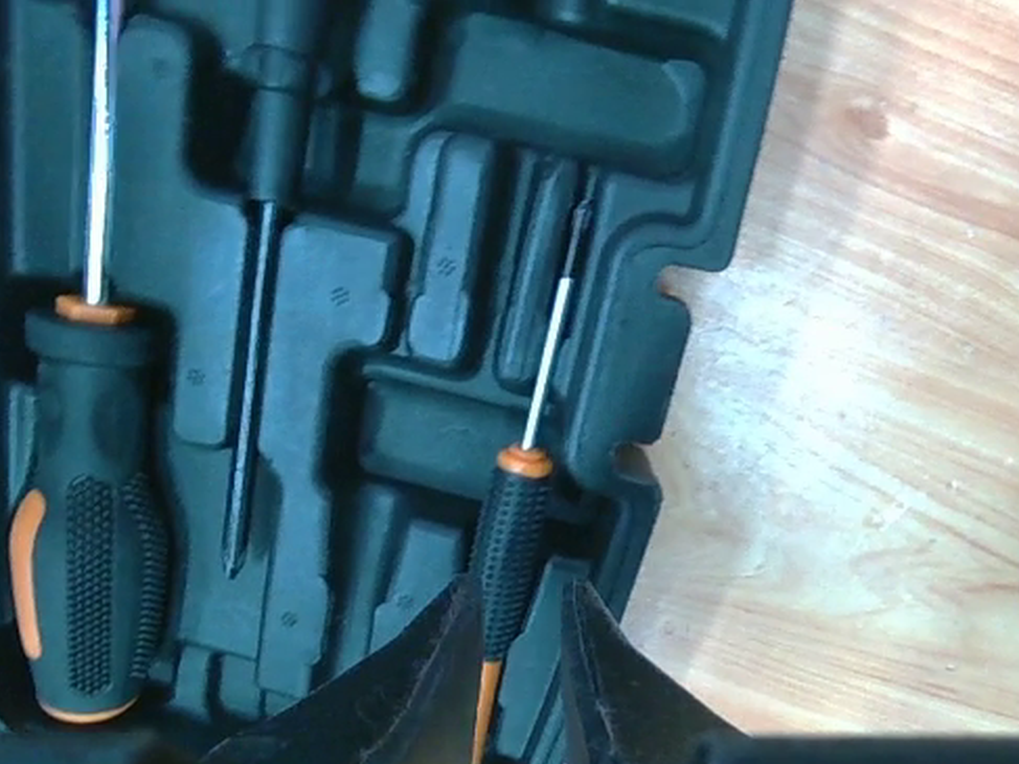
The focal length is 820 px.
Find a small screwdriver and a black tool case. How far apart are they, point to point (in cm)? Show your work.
Small screwdriver: pixel (507, 545), depth ~ 16.2 cm
Black tool case: pixel (469, 111), depth ~ 15.6 cm
Difference across the image ~ 8.4 cm
Depth difference = 16.2 - 15.6 = 0.6 cm
Total distance = sqrt(difference across the image**2 + depth difference**2) = sqrt(8.4**2 + 0.6**2) = 8.4 cm
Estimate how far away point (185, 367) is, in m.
0.17
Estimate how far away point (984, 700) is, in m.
0.20
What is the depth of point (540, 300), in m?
0.15
